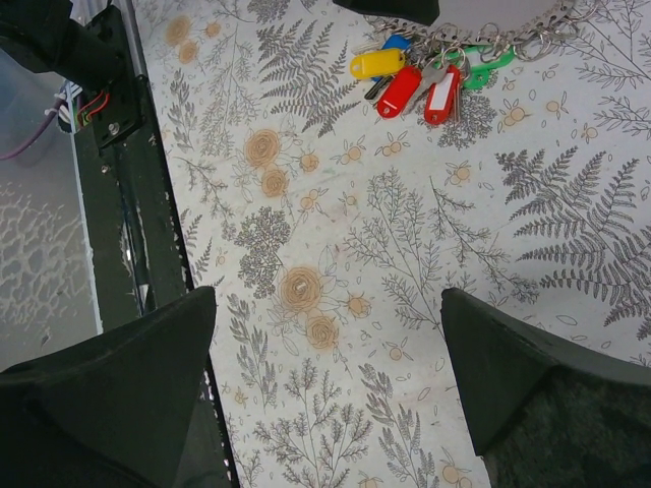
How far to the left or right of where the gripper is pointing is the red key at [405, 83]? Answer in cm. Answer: 6.5 to the right
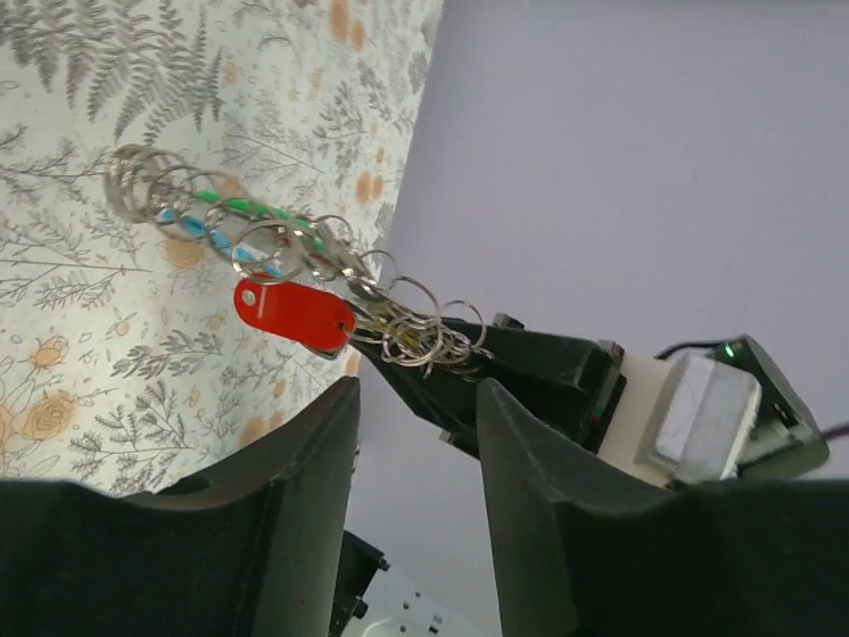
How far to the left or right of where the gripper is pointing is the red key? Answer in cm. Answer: 4.0 to the left
